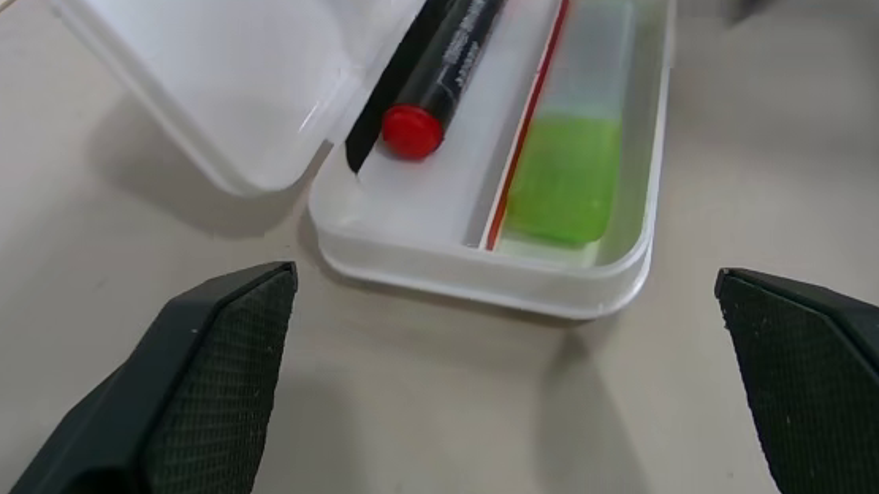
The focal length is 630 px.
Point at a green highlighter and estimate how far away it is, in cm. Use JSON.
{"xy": [574, 143], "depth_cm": 16.8}
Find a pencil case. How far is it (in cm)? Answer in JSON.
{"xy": [631, 119], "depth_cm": 18.1}
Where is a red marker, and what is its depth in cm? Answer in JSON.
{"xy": [456, 45], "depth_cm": 19.5}
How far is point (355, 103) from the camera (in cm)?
16.7
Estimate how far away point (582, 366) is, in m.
0.147
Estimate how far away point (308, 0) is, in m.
0.163
